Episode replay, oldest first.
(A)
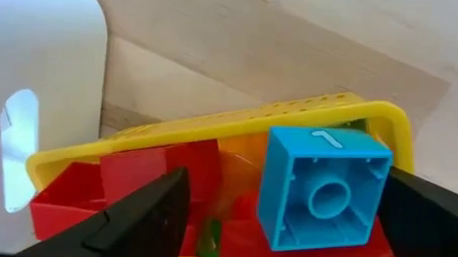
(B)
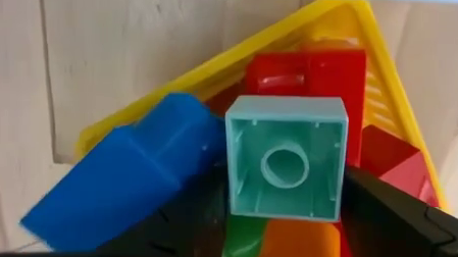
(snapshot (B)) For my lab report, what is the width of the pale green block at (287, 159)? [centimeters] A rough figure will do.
3 cm
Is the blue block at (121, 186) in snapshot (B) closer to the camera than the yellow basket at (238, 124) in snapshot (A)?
Yes
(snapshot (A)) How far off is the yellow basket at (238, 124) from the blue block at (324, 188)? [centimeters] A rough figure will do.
3 cm
